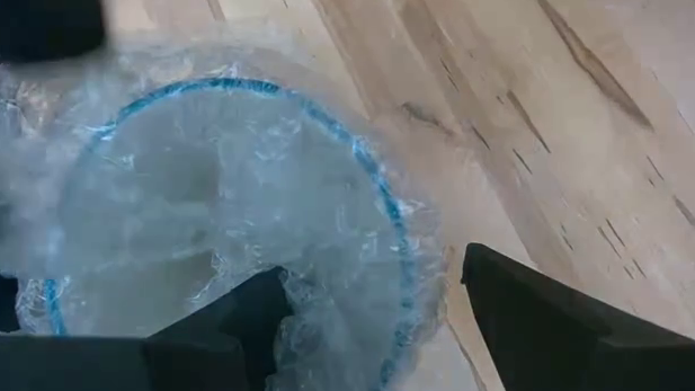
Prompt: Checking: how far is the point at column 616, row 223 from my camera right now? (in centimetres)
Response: 16.0

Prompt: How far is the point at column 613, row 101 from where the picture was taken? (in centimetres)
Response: 16.7

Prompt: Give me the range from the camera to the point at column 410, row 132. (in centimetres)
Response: 18.2

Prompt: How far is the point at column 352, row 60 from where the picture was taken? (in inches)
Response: 7.5

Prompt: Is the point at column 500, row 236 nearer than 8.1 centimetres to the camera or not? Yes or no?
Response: No

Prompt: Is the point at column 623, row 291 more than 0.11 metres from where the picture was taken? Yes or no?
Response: Yes

